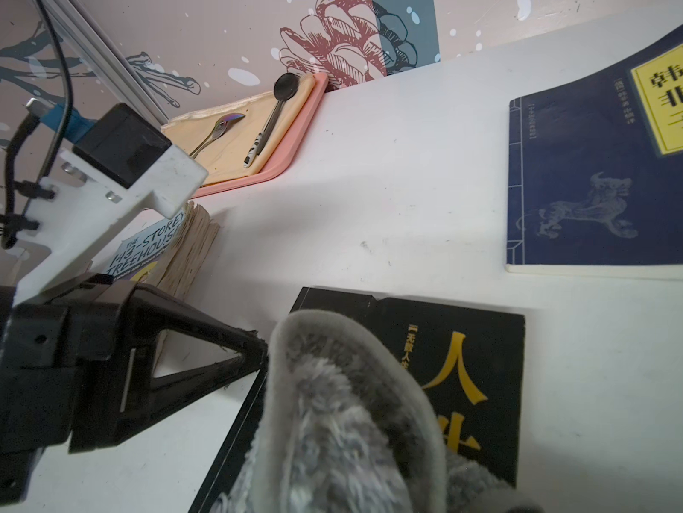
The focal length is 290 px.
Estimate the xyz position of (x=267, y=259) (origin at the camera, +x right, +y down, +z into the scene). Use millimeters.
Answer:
(-63, 2, 257)

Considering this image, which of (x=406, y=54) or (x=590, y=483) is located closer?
(x=590, y=483)

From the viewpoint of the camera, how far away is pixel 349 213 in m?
0.245

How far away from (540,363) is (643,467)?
0.143 ft

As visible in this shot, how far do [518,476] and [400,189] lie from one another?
185 millimetres

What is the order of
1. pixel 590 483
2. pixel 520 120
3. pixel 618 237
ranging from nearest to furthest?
1. pixel 590 483
2. pixel 618 237
3. pixel 520 120

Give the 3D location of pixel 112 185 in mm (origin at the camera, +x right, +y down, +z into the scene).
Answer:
(-102, -30, 138)

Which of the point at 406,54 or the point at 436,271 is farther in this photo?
the point at 406,54

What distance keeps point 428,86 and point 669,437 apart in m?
0.344

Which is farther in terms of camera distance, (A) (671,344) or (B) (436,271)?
(B) (436,271)

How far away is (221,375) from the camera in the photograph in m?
0.163

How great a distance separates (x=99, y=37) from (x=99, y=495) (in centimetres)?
69.1

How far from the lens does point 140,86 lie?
624 millimetres

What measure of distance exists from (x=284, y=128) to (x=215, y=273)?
202 mm

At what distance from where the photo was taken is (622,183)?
14.8cm

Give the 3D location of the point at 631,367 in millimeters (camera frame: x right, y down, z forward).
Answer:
(120, 43, 109)

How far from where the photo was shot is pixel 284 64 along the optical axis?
467 mm

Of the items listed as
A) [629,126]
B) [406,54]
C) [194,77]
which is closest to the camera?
[629,126]

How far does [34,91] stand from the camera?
1.844ft

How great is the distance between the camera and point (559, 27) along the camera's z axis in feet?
0.938

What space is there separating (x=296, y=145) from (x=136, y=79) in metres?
0.483

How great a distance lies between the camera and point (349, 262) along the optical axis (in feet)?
0.695

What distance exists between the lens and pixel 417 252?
0.191 meters
